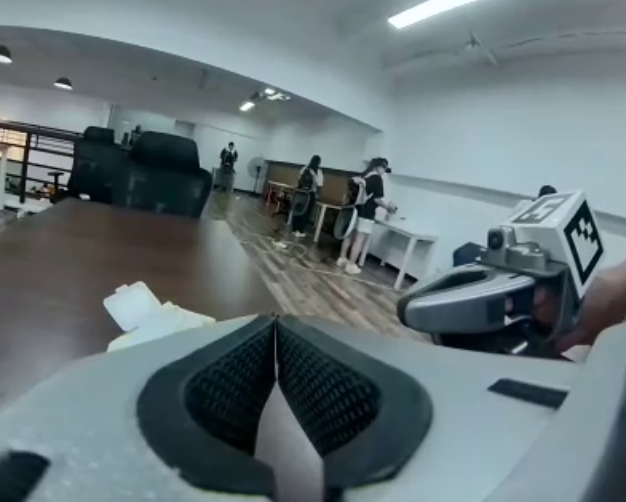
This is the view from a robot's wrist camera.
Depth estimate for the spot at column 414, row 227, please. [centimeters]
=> 329.2 cm
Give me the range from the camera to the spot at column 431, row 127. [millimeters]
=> 3054 mm
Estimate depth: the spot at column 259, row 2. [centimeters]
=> 197.0 cm
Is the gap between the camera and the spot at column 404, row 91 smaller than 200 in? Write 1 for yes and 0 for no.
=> 1
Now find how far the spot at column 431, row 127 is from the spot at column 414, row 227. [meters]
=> 1.466 m
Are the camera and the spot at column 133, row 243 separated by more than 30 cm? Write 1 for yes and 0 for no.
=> 1
